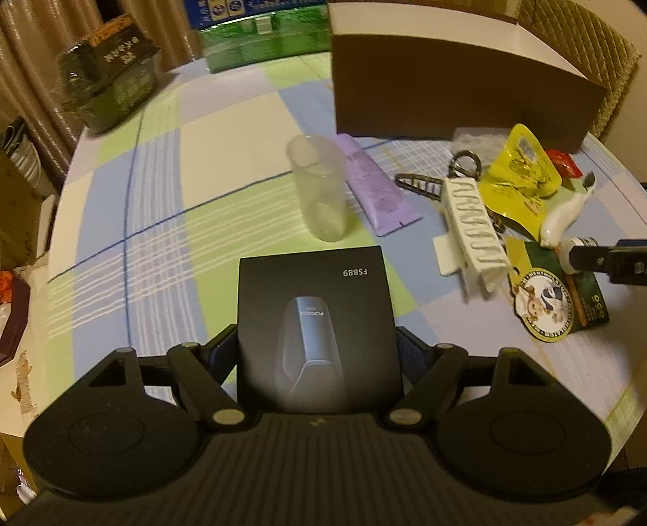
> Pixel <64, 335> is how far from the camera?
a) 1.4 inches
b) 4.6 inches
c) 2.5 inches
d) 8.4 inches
d
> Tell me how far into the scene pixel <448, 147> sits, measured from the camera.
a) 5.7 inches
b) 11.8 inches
b
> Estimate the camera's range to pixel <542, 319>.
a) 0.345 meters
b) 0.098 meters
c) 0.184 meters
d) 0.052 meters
c
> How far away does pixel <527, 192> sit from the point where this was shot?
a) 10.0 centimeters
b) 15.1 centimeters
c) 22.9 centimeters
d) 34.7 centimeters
c
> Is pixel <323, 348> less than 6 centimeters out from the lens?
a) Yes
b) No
b
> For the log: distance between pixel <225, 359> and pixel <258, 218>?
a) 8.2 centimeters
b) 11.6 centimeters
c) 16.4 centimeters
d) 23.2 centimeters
c
